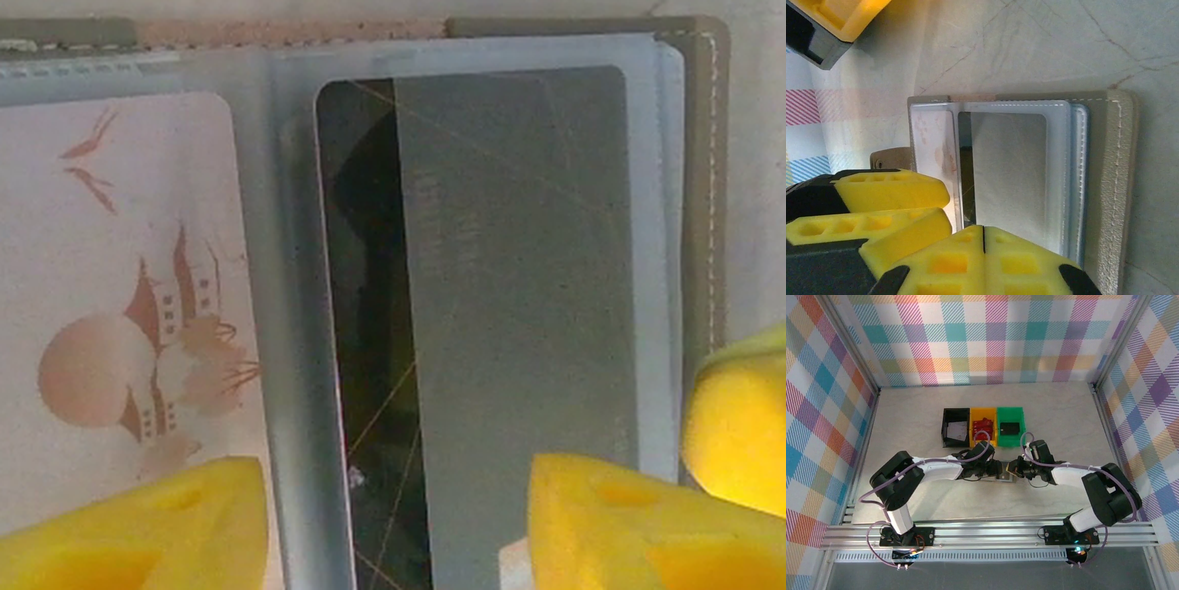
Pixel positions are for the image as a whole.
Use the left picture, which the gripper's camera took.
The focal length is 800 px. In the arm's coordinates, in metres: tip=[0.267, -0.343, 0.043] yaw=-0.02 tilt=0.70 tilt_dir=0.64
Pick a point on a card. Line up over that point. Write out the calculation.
Card: pixel (524, 315)
Where the gripper would land: (341, 464)
Gap right in the picture: about 0.033 m
Gap up in the picture: about 0.016 m
Picture right, in the arm's axes = (cos(yaw), sin(yaw)) = (cos(-0.02), sin(-0.02)) = (1.000, -0.020)
Picture up, in the arm's axes = (-sin(yaw), cos(yaw)) = (0.020, 1.000)
Move = gap right * picture right + gap up * picture up = 0.033 * (1.000, -0.020) + 0.016 * (0.020, 1.000) = (0.033, 0.015) m
Target = tip + move = (0.267, -0.343) + (0.033, 0.015) = (0.300, -0.328) m
Length of the move = sqrt(0.033^2 + 0.015^2) = 0.036 m
Lined up before the move (within 0.02 m)? 0.036 >= 0.02, so no
